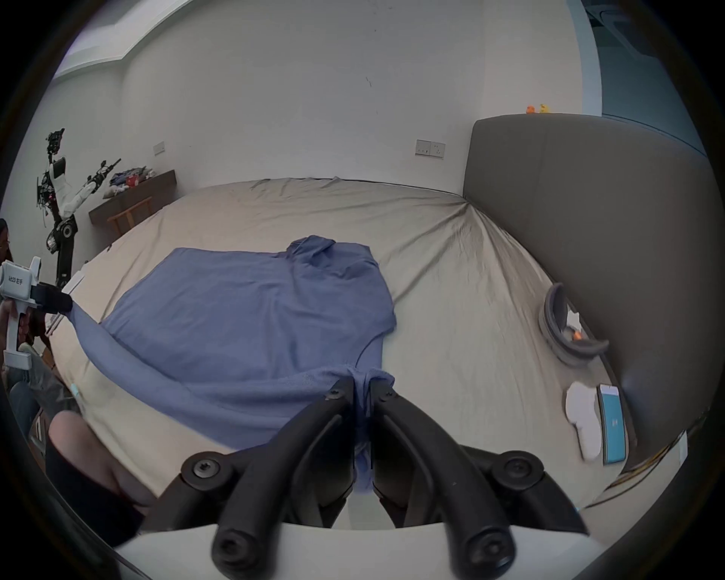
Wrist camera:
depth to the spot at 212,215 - 0.733 m
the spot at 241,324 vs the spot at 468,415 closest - the spot at 468,415
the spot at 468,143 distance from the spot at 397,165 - 0.473 m
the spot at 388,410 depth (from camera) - 0.075 m
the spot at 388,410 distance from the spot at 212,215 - 0.993 m
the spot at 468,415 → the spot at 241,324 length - 0.360 m
